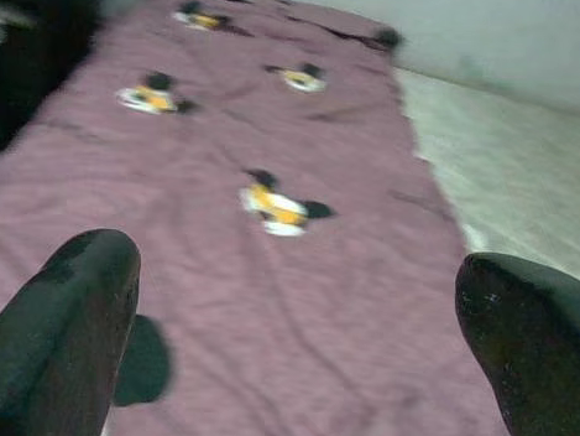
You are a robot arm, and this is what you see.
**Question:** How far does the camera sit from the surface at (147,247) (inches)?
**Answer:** 21.1

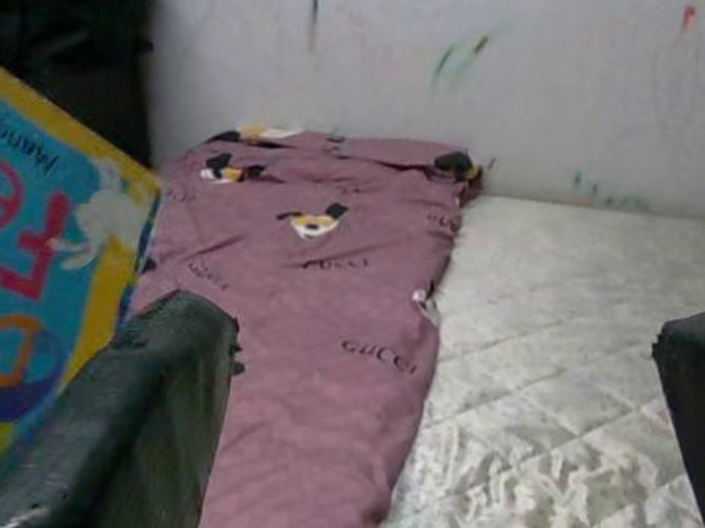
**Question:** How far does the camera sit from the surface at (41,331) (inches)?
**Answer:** 9.8

